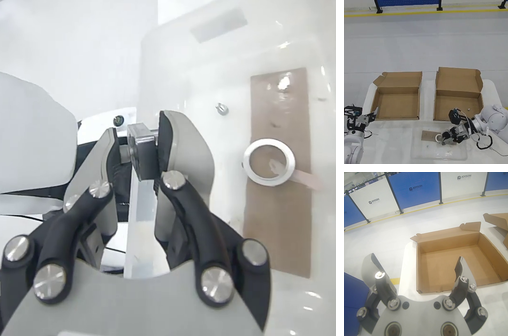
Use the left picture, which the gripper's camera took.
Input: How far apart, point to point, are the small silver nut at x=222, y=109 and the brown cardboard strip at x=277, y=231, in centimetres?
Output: 14.7
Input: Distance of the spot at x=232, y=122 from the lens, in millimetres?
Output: 293
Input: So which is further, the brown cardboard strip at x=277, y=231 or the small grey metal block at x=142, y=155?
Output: brown cardboard strip
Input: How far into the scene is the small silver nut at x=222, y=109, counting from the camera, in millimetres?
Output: 295
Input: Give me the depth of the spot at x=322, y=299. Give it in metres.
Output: 0.234
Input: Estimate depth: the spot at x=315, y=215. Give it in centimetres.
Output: 24.4
